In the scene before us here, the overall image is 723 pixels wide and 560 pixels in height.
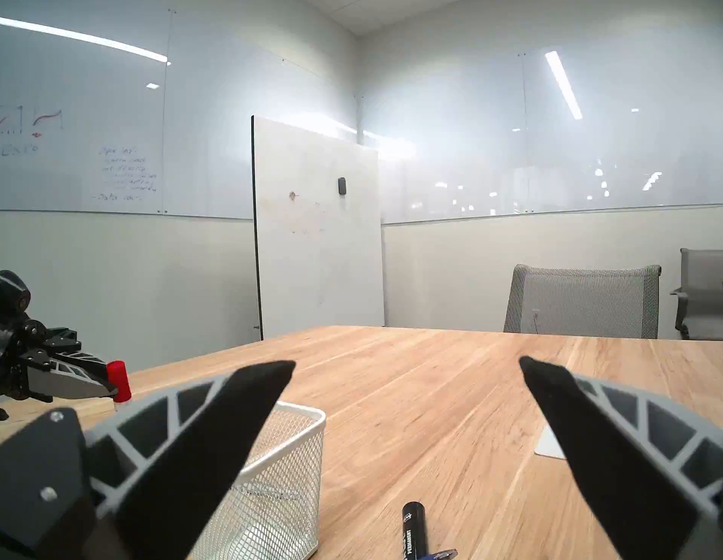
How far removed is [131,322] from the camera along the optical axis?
1890 millimetres

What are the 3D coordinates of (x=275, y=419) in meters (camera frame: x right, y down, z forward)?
(-0.069, 0.110, 0.292)

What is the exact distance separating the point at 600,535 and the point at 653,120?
8.761 feet

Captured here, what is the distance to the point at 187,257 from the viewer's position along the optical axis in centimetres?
212.7

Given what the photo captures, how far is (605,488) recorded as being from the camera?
2.64 inches

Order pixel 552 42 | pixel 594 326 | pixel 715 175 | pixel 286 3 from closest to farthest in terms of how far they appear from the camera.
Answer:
pixel 594 326 < pixel 715 175 < pixel 552 42 < pixel 286 3

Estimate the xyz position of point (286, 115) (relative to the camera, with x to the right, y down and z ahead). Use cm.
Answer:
(-56.3, -119.4, 263.6)

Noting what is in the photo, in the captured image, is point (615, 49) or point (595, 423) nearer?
point (595, 423)

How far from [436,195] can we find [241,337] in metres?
1.821

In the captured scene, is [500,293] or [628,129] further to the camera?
[500,293]

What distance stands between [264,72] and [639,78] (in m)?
2.530

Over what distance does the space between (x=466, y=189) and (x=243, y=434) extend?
291.3 centimetres

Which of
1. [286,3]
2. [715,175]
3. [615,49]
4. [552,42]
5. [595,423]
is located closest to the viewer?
[595,423]

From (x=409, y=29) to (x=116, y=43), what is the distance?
2318 mm

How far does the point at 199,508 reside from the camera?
0.074m

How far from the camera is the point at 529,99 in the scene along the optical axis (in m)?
2.419

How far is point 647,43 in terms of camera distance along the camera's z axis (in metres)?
1.890

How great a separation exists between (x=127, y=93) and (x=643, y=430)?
238.5 centimetres

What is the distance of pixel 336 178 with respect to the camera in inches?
104.53

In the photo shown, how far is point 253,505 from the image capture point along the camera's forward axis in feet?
0.675

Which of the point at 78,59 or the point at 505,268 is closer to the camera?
the point at 78,59

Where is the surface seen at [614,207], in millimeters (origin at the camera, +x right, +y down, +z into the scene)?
(1636, -471, 2140)

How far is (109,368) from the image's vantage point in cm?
32.9
